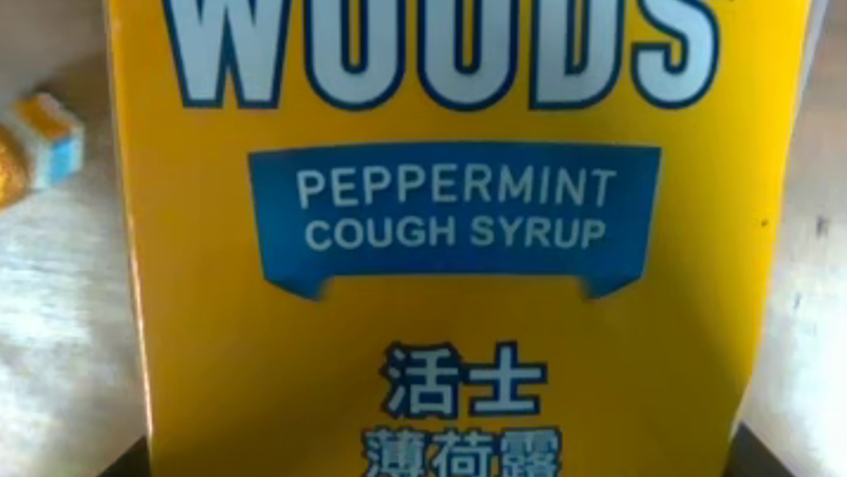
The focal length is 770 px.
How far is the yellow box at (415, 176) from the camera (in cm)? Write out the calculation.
Actual size ≈ 5.3 cm
Opposite edges: (124, 176), (781, 176)
Size in pixels = 781 - 124 = 657 px
Depth = focal length · actual size / size in pixels = 770 · 5.3 / 657 = 6.2 cm
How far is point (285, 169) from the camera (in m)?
0.060
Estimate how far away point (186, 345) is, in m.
0.064
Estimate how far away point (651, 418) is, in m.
0.065
